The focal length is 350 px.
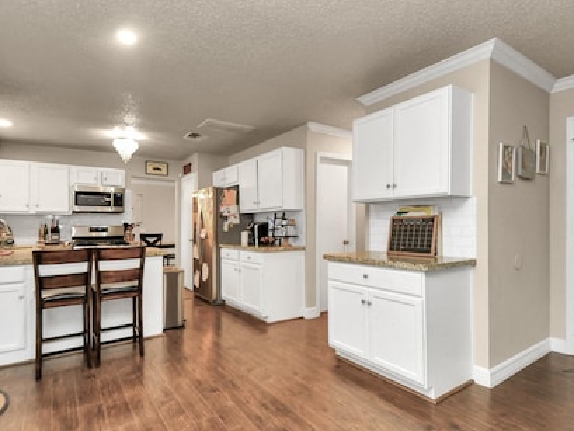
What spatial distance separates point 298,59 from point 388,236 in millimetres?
1807

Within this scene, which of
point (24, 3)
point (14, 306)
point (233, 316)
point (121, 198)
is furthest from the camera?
point (121, 198)

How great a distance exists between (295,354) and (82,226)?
394 centimetres

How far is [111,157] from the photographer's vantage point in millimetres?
6267

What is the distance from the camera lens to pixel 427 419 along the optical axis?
216cm

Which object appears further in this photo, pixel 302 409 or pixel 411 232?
pixel 411 232

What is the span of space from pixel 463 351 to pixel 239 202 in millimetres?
3581

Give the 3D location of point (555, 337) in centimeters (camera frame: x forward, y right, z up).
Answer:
(327, 248, -114)

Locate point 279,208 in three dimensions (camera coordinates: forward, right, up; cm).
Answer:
(461, -10, 9)

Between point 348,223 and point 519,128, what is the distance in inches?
96.4

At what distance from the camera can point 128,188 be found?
20.6ft

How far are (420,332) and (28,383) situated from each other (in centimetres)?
292

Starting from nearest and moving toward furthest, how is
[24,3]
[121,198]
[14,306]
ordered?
[24,3] → [14,306] → [121,198]

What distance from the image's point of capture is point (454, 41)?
263 cm

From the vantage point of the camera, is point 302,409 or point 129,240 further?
point 129,240

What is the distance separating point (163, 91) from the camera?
351 cm

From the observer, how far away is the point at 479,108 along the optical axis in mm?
2727

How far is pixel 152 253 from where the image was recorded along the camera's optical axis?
3674 millimetres

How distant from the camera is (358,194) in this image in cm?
333

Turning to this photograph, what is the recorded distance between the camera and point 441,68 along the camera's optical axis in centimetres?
297

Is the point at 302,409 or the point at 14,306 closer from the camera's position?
the point at 302,409

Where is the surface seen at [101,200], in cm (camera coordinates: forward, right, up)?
(539, -290, 24)

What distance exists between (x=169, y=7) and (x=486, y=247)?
274 centimetres
